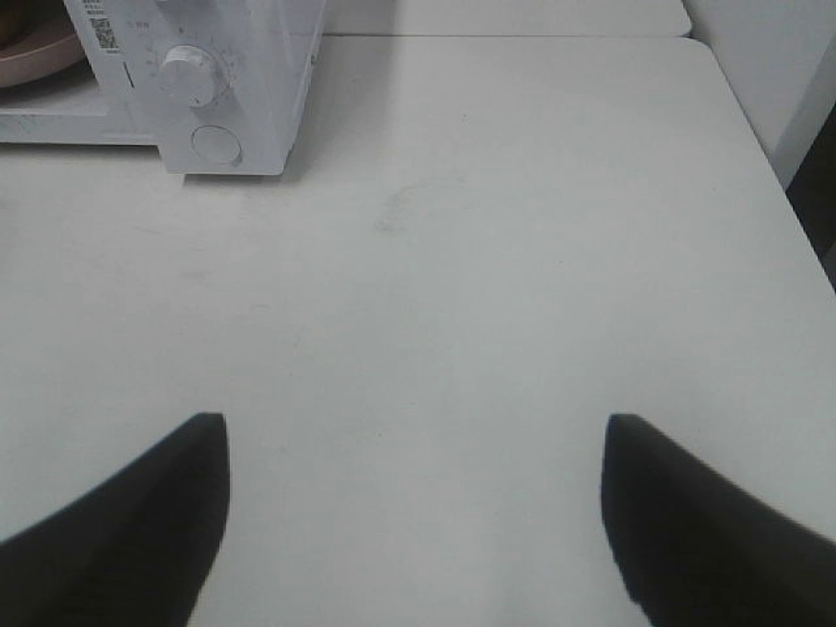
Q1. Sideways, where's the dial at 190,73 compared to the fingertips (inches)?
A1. 5.6 inches to the left

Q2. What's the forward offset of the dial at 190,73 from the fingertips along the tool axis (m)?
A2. 0.354 meters

